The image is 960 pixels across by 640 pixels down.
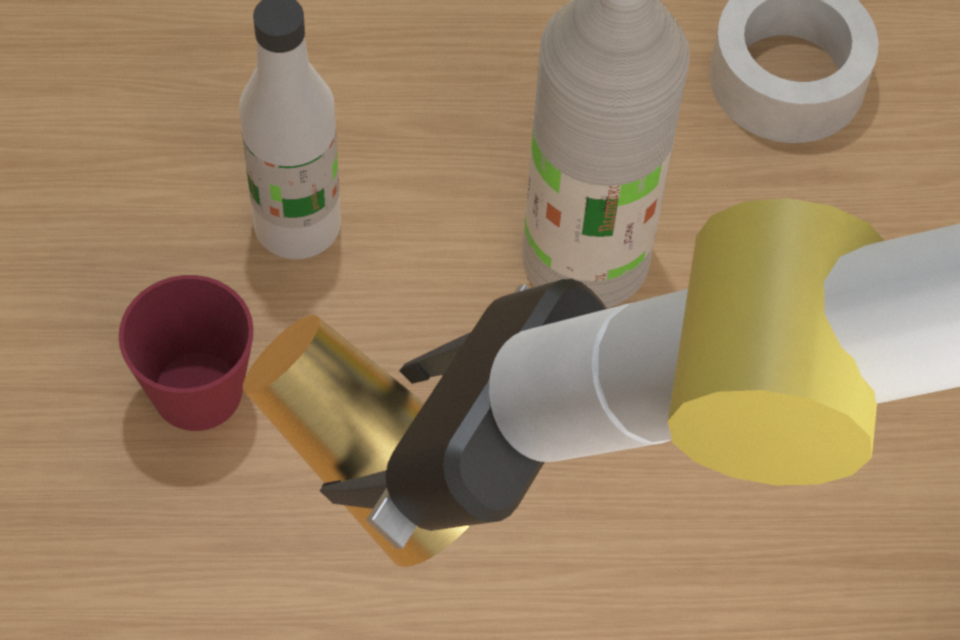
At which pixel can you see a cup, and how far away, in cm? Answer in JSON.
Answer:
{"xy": [189, 349], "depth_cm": 137.3}

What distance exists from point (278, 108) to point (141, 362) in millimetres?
189

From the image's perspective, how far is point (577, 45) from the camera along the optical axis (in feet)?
3.907

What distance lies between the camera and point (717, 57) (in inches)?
57.76

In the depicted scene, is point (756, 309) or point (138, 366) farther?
point (138, 366)

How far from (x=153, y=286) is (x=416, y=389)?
0.186 m

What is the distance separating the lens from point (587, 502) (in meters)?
1.337

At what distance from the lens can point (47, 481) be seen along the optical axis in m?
1.333

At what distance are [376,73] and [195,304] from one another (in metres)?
0.254

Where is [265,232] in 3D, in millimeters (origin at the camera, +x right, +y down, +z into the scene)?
(-144, -59, 1401)

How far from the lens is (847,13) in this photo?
1473 mm

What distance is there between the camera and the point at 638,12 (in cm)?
116.9

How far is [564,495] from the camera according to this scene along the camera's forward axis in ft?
4.392

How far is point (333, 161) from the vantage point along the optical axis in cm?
134.8

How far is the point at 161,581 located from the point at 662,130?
417 millimetres

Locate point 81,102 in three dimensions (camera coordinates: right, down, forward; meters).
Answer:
(-0.282, -0.154, 1.476)

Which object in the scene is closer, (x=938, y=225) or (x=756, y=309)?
(x=756, y=309)

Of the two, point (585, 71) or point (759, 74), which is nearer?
point (585, 71)
